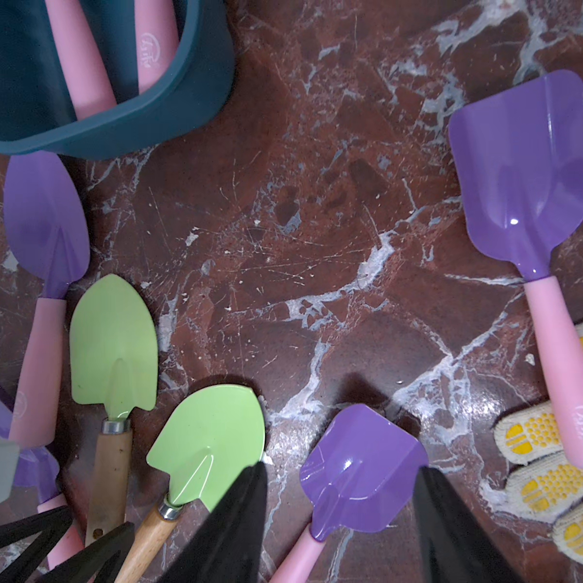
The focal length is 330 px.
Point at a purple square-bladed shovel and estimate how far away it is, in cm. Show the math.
Position in the image: (363, 469)
Opposite edges: (301, 482), (374, 531)
Size in the image = √((374 - 301)² + (531 - 482)²) = 88 px
True size ≈ 6.0 cm
Depth = focal length × true size / size in the image = 330 × 6.0 / 88 = 22.5 cm
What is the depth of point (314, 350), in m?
0.233
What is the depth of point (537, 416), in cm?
20.7
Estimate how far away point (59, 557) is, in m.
0.262
